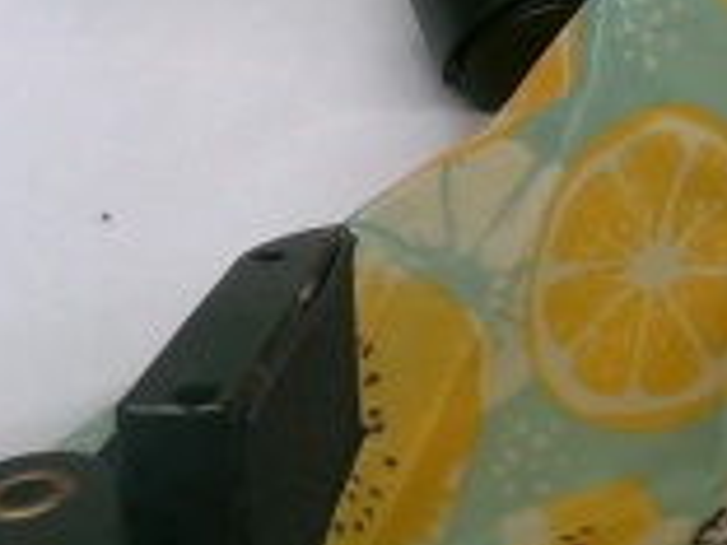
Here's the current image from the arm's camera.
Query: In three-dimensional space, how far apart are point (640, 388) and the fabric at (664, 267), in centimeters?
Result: 2.0
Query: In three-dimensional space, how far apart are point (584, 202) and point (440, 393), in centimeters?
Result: 3.4
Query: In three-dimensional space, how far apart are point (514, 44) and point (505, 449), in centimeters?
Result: 7.6
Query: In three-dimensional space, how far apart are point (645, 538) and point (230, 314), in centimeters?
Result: 9.4
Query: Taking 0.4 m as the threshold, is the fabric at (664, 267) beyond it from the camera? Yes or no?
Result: no
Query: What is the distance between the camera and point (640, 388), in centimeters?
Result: 15.6
